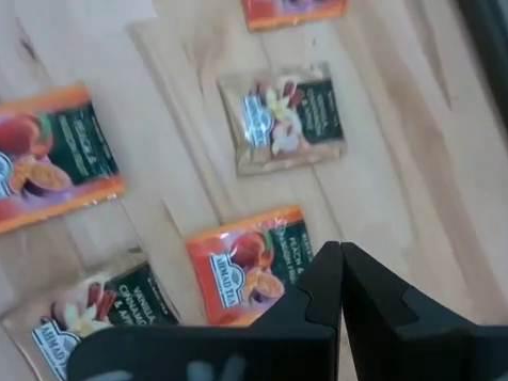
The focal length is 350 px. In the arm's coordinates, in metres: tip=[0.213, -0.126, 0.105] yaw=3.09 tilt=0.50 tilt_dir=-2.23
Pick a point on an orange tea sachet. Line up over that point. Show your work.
Orange tea sachet: pixel (252, 255)
Spot straight below the gripper: (266, 228)
Offset right in the picture: about -0.009 m
Offset up in the picture: about -0.016 m
Picture right, in the arm's axes = (cos(yaw), sin(yaw)) = (cos(3.09), sin(3.09)) = (-0.999, 0.052)
Picture up, in the arm's axes = (-sin(yaw), cos(yaw)) = (-0.052, -0.999)
Move = offset right * picture right + offset up * picture up = -0.009 * (-0.999, 0.052) + (-0.016) * (-0.052, -0.999) = (0.010, 0.016) m
New position = tip + move = (0.213, -0.126) + (0.010, 0.016) = (0.223, -0.110) m
Distance to move = sqrt(0.010^2 + 0.016^2) = 0.019 m
Lined up before the move (within 0.02 m)? 0.019 < 0.02, so yes
